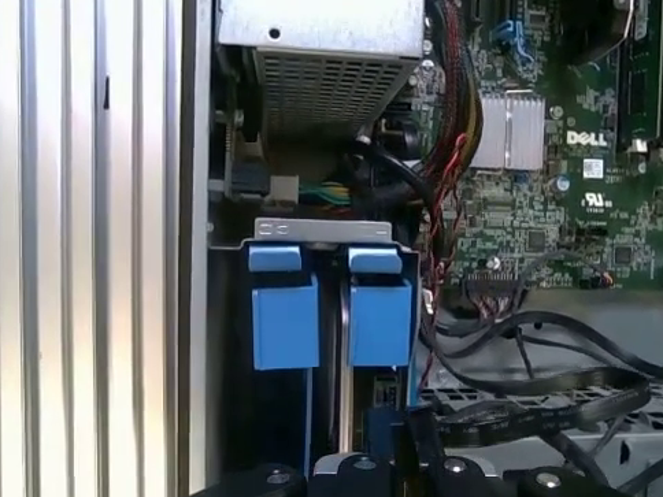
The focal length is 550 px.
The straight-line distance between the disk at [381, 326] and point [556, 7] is 9.9 inches.
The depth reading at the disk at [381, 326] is 6.9 inches.
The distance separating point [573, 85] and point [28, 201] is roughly 12.7 inches.
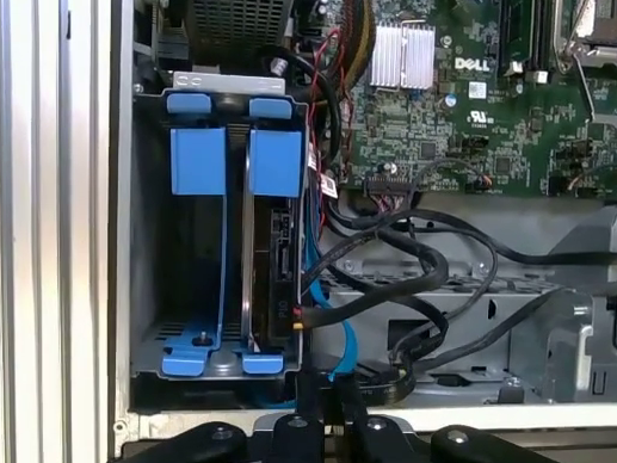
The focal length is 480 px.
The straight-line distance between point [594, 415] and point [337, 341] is 4.6 inches.
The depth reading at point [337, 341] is 9.7 inches.
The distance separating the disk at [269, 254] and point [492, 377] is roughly 6.0 inches.
